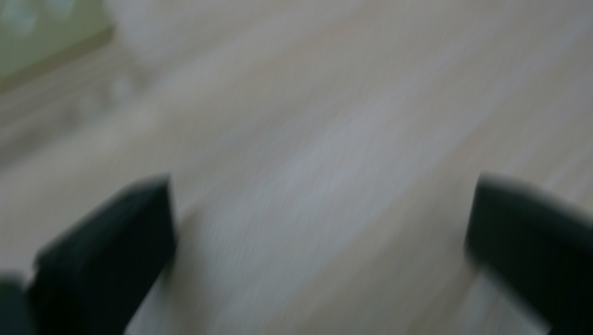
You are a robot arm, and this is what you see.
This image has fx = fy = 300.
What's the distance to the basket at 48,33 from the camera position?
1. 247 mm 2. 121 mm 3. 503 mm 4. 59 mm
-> 2. 121 mm
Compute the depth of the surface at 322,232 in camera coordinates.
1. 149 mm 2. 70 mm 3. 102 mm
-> 3. 102 mm
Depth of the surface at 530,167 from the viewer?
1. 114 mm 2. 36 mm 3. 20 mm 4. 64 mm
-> 1. 114 mm
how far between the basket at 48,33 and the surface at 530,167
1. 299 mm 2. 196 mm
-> 2. 196 mm
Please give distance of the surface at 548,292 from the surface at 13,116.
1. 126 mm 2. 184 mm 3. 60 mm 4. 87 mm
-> 2. 184 mm
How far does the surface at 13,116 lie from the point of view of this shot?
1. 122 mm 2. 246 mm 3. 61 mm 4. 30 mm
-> 1. 122 mm
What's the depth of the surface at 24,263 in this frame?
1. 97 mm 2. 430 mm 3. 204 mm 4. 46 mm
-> 1. 97 mm
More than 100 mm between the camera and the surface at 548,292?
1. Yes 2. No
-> 2. No
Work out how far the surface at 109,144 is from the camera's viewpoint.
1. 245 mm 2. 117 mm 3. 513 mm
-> 2. 117 mm
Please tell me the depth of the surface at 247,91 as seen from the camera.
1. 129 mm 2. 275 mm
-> 1. 129 mm
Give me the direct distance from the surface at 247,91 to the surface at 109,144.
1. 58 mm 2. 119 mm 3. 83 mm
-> 1. 58 mm
